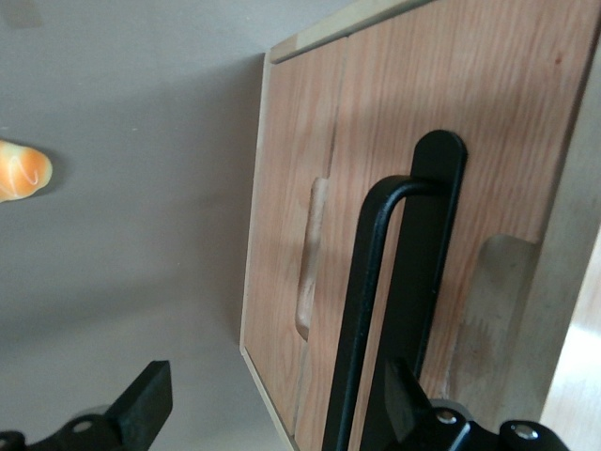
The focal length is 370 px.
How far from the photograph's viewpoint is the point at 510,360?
0.125 meters

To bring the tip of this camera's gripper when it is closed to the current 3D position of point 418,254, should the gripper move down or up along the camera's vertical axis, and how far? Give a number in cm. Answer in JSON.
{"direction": "up", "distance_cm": 4.2}

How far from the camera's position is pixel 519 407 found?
0.396 feet

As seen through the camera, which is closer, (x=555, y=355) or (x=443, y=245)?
(x=555, y=355)

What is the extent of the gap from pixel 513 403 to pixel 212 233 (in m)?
0.323

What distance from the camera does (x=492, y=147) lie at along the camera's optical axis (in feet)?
0.441

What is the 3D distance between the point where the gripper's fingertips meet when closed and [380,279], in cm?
6.4

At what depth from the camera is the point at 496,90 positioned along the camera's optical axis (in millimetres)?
133

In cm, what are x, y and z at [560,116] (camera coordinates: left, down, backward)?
(-8.0, -3.6, -11.2)

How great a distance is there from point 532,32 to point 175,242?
1.118 ft

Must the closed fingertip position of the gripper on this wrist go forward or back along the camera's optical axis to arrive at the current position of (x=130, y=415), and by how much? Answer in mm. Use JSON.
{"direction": "back", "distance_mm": 52}

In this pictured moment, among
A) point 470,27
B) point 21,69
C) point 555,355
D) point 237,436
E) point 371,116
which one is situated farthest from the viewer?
point 237,436

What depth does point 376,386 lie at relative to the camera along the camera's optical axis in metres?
0.186

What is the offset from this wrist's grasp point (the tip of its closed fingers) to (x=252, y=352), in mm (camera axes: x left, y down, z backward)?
(44, 81, -234)

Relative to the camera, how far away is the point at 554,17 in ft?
0.376

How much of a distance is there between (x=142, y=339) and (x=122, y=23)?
306mm

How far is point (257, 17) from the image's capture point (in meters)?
0.355

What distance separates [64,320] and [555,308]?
39.9 cm

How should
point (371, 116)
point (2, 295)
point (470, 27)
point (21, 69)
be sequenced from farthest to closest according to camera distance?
point (2, 295) > point (21, 69) > point (371, 116) > point (470, 27)

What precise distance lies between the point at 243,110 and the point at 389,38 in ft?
0.696

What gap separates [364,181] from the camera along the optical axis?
20.9 centimetres

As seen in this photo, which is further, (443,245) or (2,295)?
(2,295)

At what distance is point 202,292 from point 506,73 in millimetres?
354

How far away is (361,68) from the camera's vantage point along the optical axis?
0.702 feet

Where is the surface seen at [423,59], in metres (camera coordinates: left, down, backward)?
(-0.056, -0.079, -0.167)

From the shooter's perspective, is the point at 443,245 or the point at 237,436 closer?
the point at 443,245

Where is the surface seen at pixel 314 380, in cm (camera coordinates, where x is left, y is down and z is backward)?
(-0.8, 10.8, -26.3)
